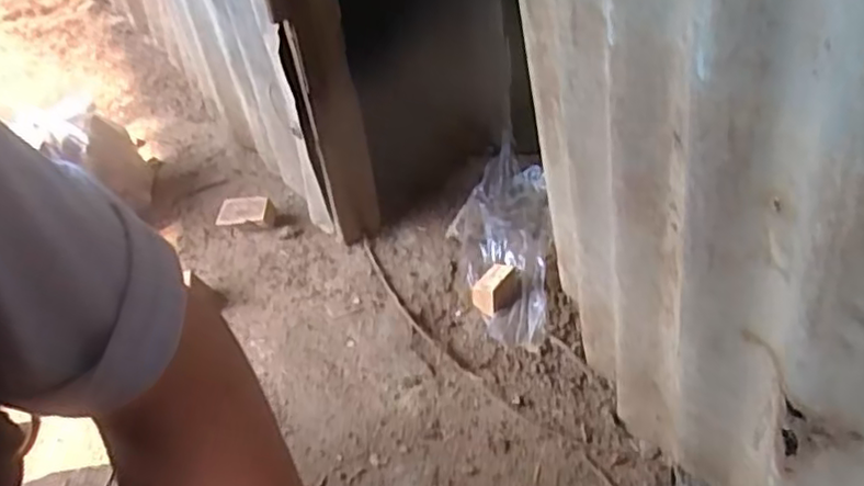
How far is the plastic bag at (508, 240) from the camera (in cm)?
74.4
